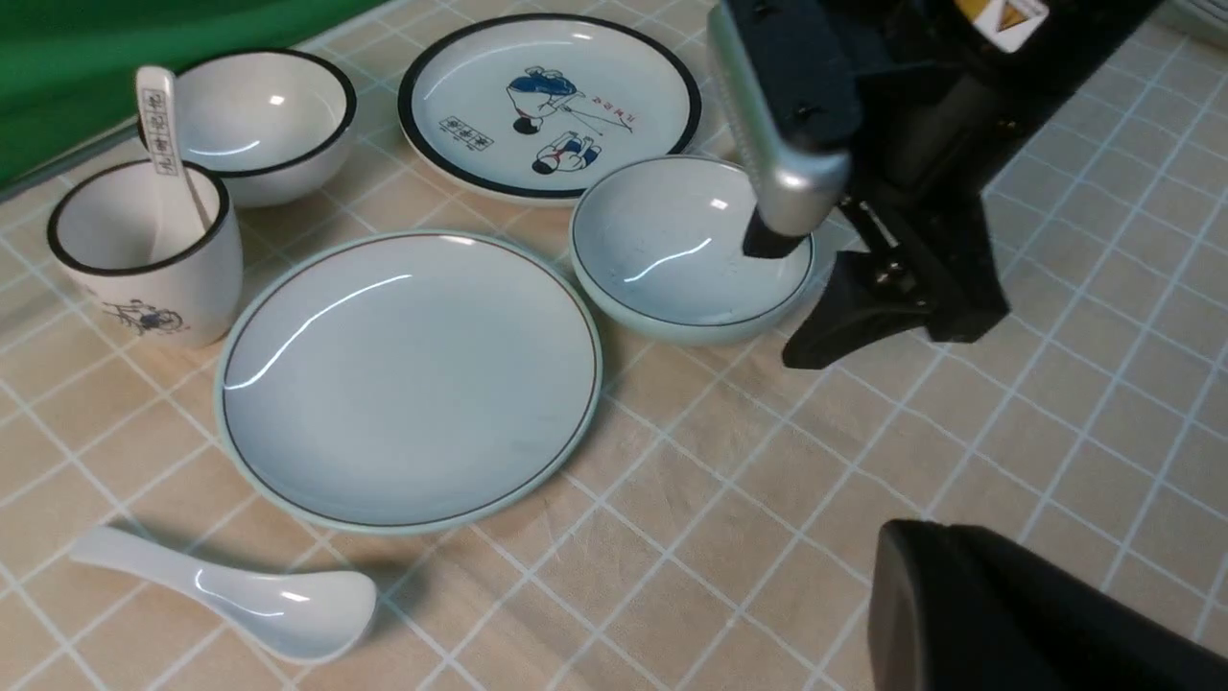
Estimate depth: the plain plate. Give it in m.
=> 0.429m
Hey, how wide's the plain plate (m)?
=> 0.180m
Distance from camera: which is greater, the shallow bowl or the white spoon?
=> The shallow bowl
